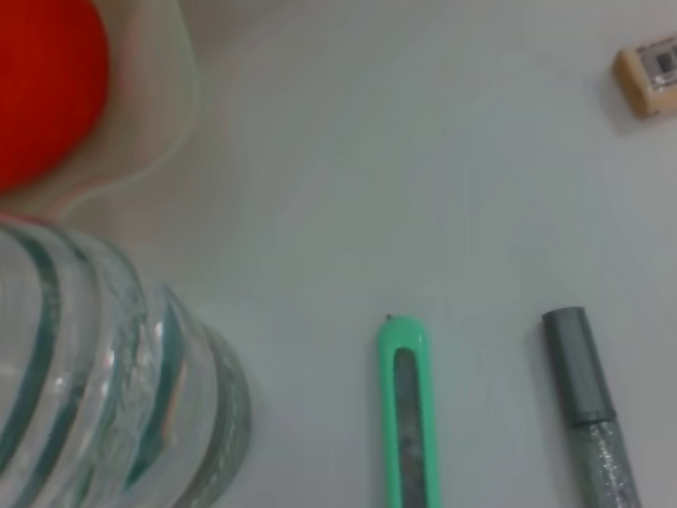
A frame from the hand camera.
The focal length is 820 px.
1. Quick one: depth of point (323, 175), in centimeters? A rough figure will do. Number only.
26
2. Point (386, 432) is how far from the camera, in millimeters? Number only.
240
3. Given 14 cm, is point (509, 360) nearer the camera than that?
Nope
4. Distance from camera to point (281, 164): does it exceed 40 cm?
Nope
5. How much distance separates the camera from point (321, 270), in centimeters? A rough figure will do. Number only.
26
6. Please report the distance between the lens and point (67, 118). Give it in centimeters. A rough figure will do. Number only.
25
